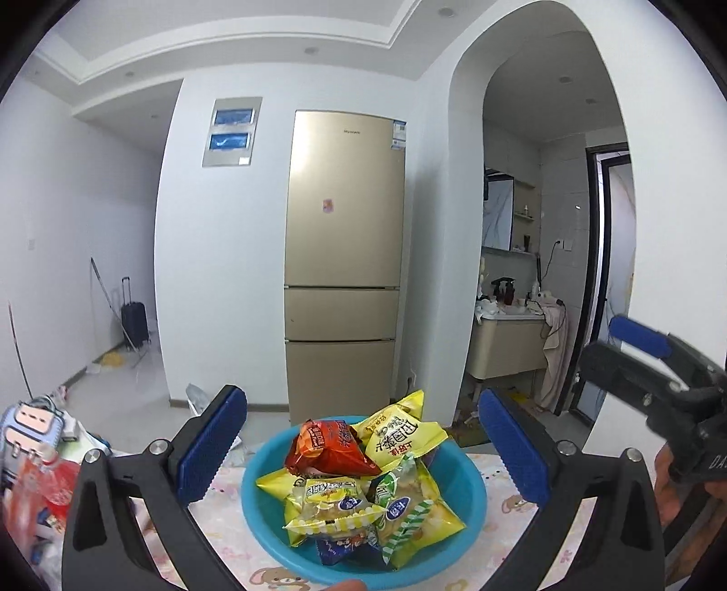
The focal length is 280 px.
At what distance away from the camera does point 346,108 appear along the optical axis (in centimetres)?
151.2

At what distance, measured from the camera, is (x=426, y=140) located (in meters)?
1.512

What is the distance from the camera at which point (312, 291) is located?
1.214m

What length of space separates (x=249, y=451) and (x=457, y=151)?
6.828 ft

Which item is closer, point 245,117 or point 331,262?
point 331,262

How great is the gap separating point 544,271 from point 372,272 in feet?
5.533

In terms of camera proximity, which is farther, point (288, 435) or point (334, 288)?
point (334, 288)

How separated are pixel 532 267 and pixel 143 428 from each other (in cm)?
321.4

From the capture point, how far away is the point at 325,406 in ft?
4.413

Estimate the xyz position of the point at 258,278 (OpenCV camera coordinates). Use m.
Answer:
(-0.653, -0.174, 1.649)

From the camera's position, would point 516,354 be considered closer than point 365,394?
No

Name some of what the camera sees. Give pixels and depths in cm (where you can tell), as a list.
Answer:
- bear-print cloth (227, 523): 30.3 cm
- red bag (41, 482)
- pale blue box (32, 423)
- yellow pack (395, 437): 36.2 cm
- washbasin cabinet (509, 345): 160.7 cm
- green-striped pack (404, 509): 25.2 cm

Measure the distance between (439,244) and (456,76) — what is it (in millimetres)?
1041

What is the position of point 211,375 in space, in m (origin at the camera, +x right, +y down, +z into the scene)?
(-1.059, 0.475, 1.697)

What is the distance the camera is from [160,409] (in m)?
1.556

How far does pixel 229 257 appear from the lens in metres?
1.572

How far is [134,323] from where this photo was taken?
2.332 meters

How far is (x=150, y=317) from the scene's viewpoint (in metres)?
2.910
